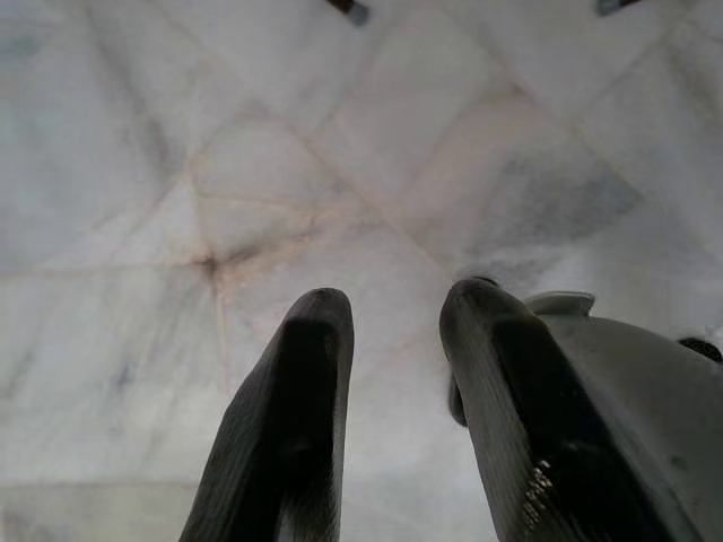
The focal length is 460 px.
[request] quick q: the surface at (x=647, y=60) under 90 cm from the cam?
[A] Yes
[B] No
[reply] [A]
[request] What's the distance to the surface at (x=477, y=270) from the camera position?
[A] 64 cm
[B] 38 cm
[reply] [A]
[request] What is the distance between the camera and the surface at (x=699, y=279)?
[A] 88 cm
[B] 43 cm
[C] 61 cm
[D] 126 cm
[reply] [C]
